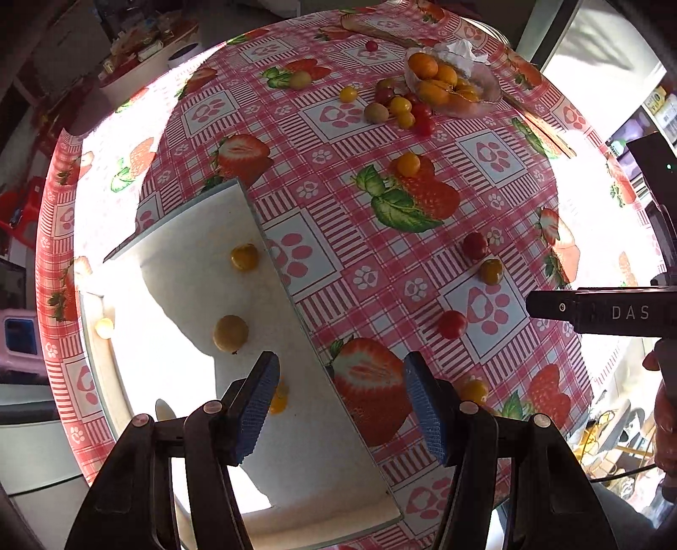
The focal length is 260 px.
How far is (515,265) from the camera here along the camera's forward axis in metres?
0.20

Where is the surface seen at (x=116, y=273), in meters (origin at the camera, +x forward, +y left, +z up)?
(0.186, 0.221, 0.014)

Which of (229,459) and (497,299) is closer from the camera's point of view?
(229,459)

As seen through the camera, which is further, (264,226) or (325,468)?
(264,226)

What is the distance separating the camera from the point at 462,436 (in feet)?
0.21

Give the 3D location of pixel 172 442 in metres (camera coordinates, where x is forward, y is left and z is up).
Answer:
(0.060, 0.054, -0.049)

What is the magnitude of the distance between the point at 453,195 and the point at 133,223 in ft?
1.10

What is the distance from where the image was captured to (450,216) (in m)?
0.21

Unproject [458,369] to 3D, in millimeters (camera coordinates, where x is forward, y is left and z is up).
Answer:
(186, -93, -64)

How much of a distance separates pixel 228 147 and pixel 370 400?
27.8 centimetres

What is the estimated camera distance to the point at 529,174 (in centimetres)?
22.6

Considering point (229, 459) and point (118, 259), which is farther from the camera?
point (118, 259)

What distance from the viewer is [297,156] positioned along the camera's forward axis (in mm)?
227

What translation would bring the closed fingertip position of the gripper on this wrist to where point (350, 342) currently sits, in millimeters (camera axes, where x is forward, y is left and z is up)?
(61, -7, -5)

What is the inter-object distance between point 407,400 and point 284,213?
0.18 meters

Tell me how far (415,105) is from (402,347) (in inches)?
9.88

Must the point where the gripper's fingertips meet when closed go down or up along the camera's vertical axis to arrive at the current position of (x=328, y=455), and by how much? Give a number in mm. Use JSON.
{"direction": "down", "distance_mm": 92}

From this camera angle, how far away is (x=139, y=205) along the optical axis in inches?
8.68

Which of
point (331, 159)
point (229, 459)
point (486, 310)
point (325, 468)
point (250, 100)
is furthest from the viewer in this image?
point (250, 100)

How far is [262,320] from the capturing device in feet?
0.63

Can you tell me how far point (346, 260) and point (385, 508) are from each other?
0.691 feet

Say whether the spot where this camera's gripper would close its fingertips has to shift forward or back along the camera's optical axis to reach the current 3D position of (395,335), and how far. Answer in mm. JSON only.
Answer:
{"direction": "forward", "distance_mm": 62}

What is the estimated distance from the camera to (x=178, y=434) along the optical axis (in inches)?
2.47

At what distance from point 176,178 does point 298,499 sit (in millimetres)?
332

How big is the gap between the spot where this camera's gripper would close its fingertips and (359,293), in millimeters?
77

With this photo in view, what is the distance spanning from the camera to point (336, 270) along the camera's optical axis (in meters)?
0.20

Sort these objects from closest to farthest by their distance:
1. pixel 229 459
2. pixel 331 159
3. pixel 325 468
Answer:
pixel 229 459 < pixel 325 468 < pixel 331 159
